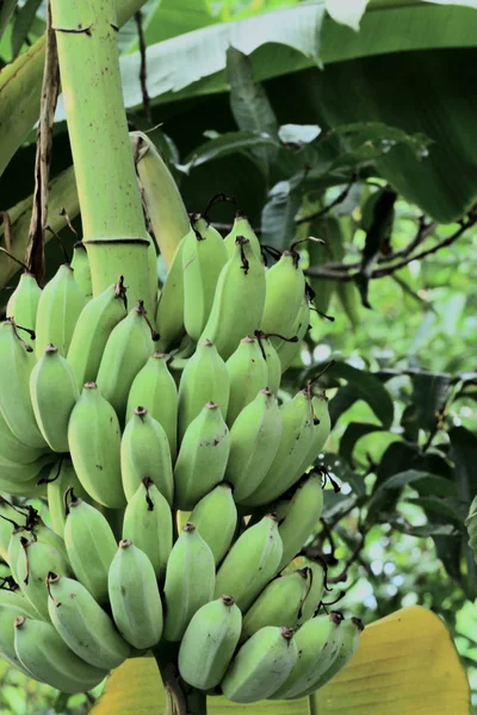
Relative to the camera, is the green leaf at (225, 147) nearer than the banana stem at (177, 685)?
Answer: no
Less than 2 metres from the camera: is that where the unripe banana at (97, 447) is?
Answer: yes
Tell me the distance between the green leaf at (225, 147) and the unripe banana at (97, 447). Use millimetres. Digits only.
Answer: 724
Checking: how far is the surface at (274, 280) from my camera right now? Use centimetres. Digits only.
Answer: 127.9
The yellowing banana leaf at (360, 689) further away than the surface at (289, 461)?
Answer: yes
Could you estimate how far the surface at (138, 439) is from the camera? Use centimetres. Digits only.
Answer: 115.3
